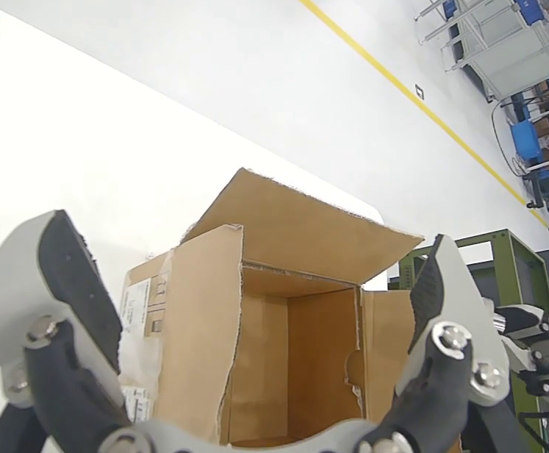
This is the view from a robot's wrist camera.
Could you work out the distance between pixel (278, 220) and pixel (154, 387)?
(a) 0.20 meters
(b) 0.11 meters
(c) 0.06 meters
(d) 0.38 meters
a
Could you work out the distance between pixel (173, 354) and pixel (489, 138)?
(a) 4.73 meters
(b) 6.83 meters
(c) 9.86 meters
a
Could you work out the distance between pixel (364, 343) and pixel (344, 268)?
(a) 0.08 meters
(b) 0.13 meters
b
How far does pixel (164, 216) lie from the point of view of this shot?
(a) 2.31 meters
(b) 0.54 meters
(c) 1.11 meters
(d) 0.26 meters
b
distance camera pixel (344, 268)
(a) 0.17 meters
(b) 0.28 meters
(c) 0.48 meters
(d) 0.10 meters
c
